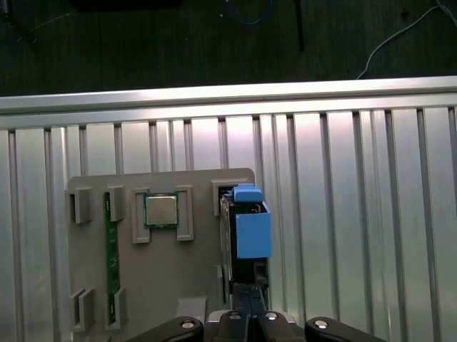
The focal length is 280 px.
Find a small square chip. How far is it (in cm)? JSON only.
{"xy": [161, 211], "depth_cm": 29.8}
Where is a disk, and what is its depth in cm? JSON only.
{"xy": [251, 226], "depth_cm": 16.3}
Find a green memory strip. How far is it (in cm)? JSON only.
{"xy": [111, 245], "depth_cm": 29.0}
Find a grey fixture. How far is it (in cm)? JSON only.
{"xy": [178, 286], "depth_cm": 30.9}
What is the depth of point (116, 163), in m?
0.318
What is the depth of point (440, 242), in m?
0.331
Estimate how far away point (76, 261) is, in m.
0.307
